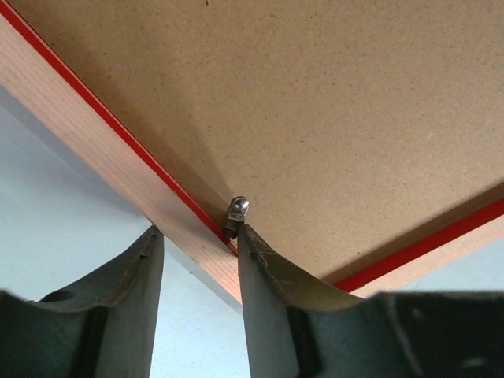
measured fingertip distance to the brown backing board at (340, 109) ... 76 millimeters
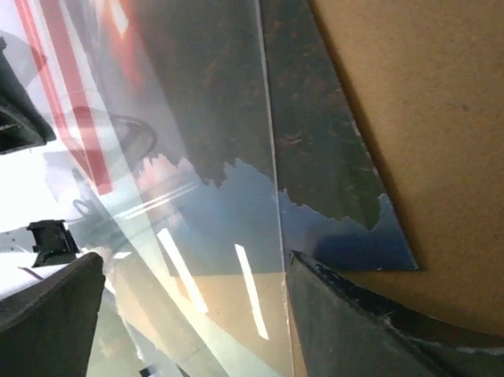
measured fingertip distance to the brown backing board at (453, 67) ... 101 millimeters
